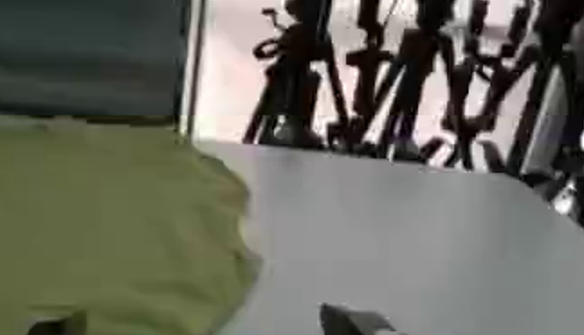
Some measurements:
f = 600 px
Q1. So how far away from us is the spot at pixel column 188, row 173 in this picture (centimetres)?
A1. about 50.4 centimetres

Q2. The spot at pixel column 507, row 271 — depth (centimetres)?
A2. about 43.8 centimetres

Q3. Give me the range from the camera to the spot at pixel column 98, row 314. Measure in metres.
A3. about 0.314 metres

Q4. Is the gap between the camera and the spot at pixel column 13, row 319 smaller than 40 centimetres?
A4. yes

